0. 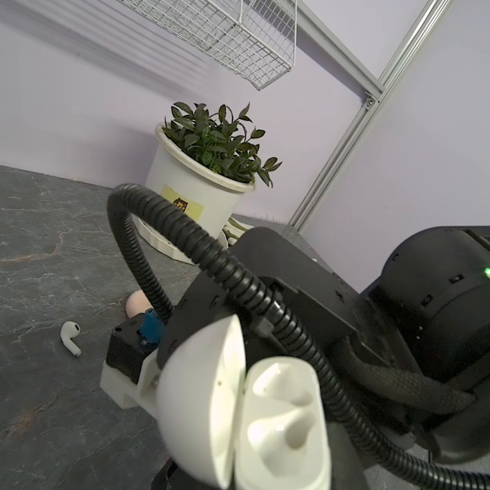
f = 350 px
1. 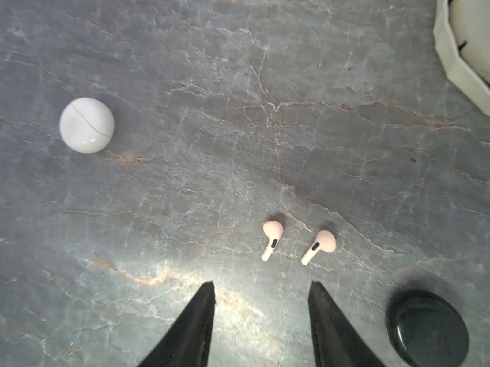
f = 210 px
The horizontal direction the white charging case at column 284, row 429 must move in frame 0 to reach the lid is left.
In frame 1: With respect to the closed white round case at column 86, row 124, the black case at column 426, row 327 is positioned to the right in the frame.
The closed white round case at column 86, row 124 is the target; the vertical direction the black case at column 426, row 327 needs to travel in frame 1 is up.
